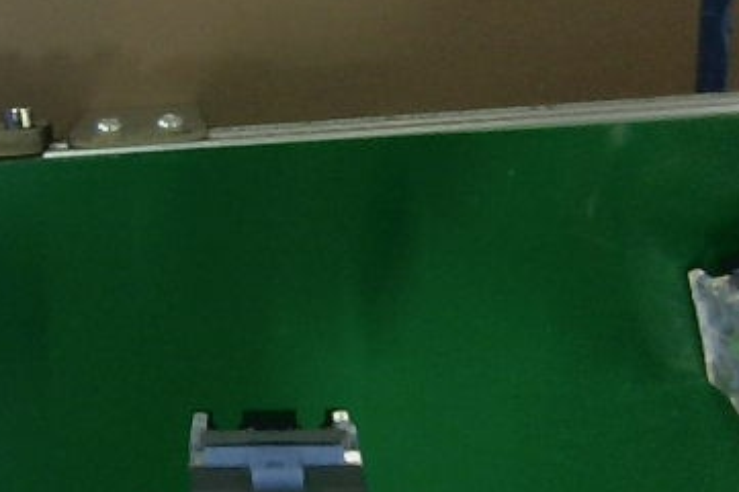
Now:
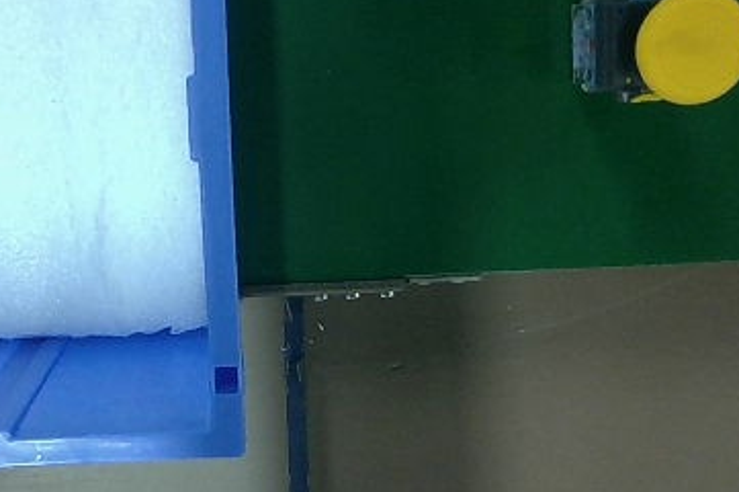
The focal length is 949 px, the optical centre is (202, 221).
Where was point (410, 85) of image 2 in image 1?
[83, 421]
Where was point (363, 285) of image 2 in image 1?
out of view
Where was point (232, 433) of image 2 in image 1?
out of view
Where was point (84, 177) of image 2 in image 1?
out of view
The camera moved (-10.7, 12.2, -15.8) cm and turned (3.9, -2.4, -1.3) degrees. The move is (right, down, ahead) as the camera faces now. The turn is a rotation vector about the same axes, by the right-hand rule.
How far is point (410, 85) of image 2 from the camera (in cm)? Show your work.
Match in image 1: (83, 421)
Lens distortion: small
Without the rotation = (83, 421) rotated by (-3.9, 2.4, 1.3) degrees = (116, 486)
Disparity in y = 486 - 85 = 401 px
Pixels from centre = 486 - 221 = 265 px
Depth = (focal length * move down - pixels from centre * move ahead) / disparity = (949 * 12.2 - 265 * (-15.8)) / 401 = (11577.8 - (-4187)) / 401 = 15764.8 / 401 = 39.3 cm
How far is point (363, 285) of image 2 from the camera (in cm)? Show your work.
Match in image 1: out of view, so can't triangulate
Depth ~ 40.3 cm
